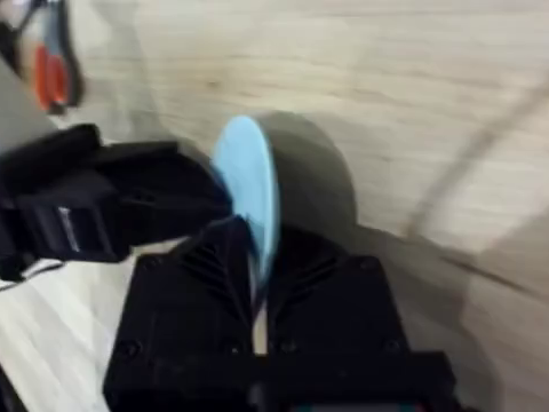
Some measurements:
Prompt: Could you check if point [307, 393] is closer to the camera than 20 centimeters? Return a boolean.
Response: true

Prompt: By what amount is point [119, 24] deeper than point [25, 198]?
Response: From the viewpoint, point [119, 24] is farther than point [25, 198] by approximately 10.9 centimeters.

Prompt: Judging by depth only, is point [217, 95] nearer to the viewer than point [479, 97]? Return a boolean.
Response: false

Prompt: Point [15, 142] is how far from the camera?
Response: The depth at point [15, 142] is 23.1 centimeters.

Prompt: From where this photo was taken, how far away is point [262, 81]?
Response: The distance from the camera to point [262, 81] is 22.5 centimeters.

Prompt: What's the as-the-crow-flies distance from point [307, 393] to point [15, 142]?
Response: The direct distance between point [307, 393] and point [15, 142] works out to 21.8 centimeters.

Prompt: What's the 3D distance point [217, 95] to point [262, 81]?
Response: Going straight from point [217, 95] to point [262, 81] covers 3.7 centimeters.

